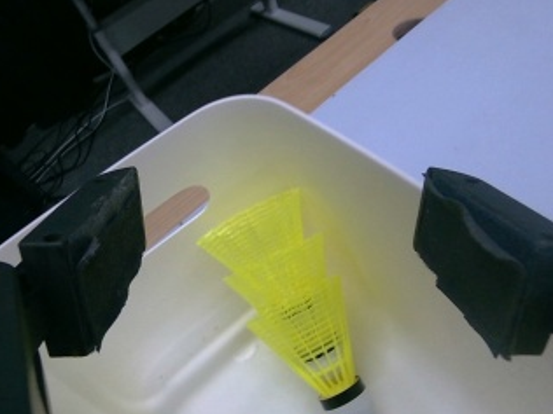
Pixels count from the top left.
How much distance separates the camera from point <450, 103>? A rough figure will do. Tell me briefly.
I'd estimate 35 centimetres.
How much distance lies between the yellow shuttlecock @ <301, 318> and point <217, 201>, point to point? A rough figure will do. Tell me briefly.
About 8 centimetres, straight-line.
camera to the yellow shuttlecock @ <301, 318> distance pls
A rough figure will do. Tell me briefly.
Estimated at 21 centimetres.
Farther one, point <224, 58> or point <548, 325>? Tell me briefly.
Farther: point <224, 58>
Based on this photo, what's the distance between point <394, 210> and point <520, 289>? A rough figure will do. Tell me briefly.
I get 8 centimetres.
